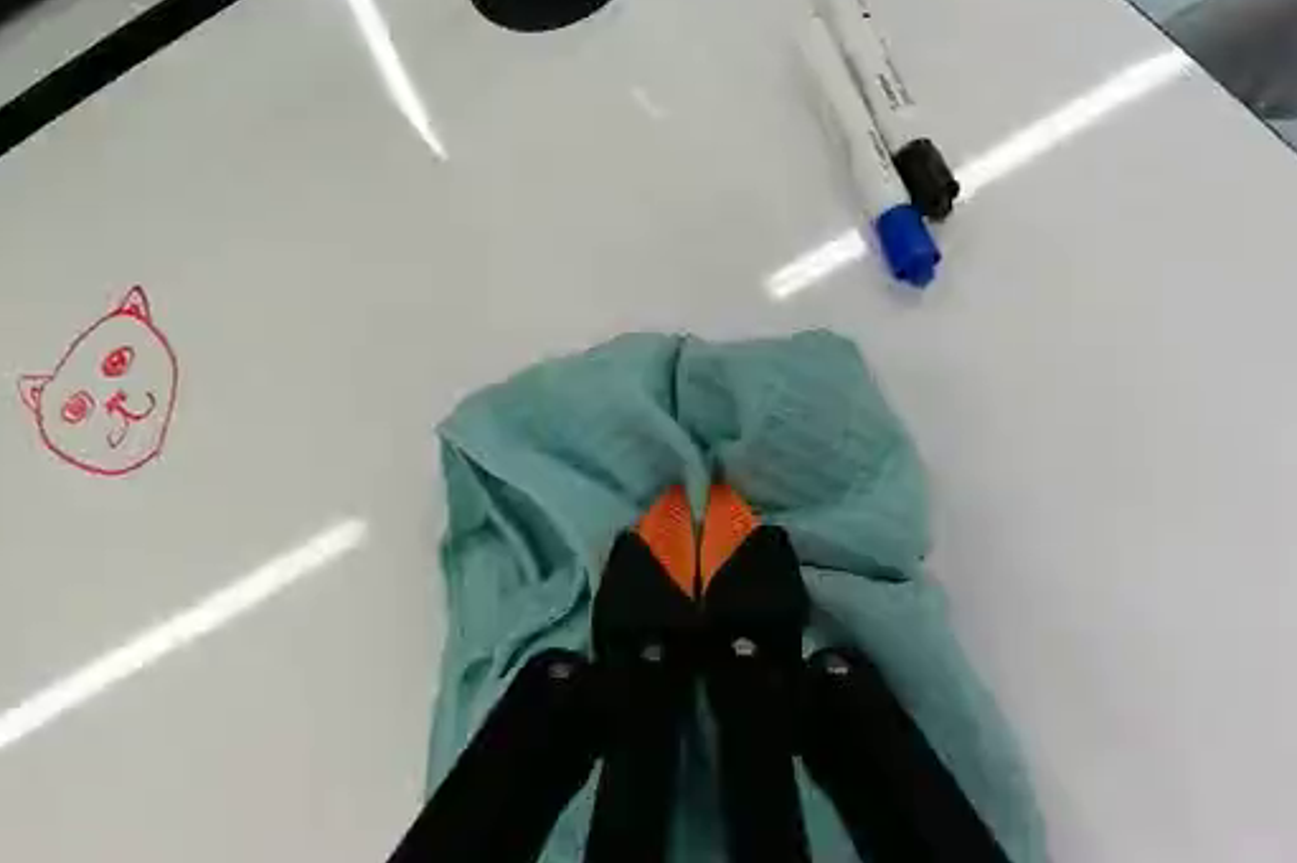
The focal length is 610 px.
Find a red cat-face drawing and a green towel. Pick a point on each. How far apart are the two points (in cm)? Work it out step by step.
Red cat-face drawing: pixel (102, 407), depth ≈ 27.1 cm
Green towel: pixel (559, 453), depth ≈ 19.3 cm
Gap across the image ≈ 22.8 cm
Depth gap = 27.1 - 19.3 = 7.8 cm
Total distance = sqrt(gap across the image^2 + depth gap^2) = sqrt(22.8^2 + 7.8^2) = 24.1 cm
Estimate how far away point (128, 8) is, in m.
0.334
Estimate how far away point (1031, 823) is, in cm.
16.4
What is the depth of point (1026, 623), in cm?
19.8
